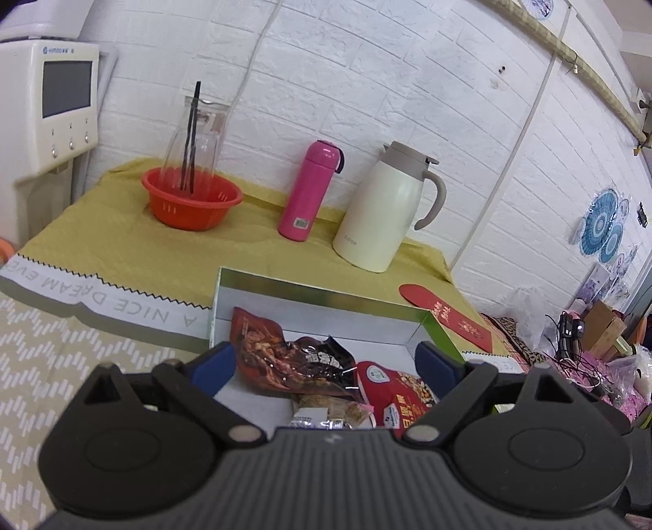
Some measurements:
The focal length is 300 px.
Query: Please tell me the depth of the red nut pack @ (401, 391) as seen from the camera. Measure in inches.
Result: 12.0 inches
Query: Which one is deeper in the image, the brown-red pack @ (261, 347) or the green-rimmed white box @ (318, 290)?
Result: The green-rimmed white box
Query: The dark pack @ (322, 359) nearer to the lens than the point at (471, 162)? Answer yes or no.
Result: Yes
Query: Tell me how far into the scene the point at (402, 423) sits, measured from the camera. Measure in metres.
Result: 0.262 metres
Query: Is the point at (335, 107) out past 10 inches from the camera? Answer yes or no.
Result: Yes
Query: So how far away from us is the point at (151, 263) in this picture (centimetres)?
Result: 34.2 centimetres
